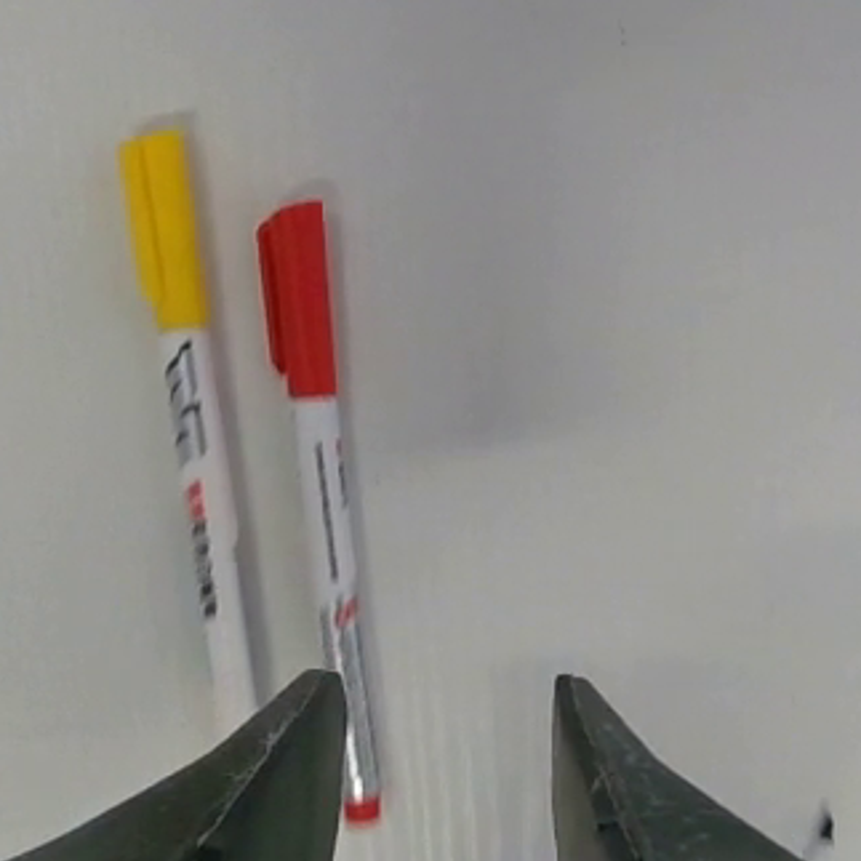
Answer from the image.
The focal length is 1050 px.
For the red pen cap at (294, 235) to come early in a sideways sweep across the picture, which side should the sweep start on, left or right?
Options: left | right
left
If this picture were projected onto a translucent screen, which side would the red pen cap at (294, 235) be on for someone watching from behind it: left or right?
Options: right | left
right
